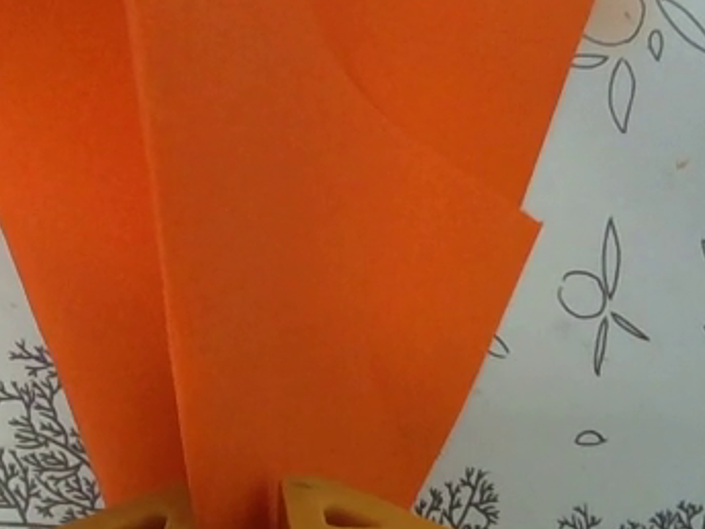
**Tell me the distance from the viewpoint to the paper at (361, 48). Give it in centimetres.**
Approximately 10.9 centimetres.

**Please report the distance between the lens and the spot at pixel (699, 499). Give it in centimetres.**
Approximately 11.8 centimetres.

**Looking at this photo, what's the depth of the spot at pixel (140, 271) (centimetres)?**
Approximately 10.3 centimetres.

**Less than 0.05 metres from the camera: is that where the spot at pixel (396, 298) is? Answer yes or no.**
No.

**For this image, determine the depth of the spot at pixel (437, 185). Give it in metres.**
Approximately 0.111 metres.

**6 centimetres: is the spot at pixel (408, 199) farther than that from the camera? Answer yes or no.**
Yes.

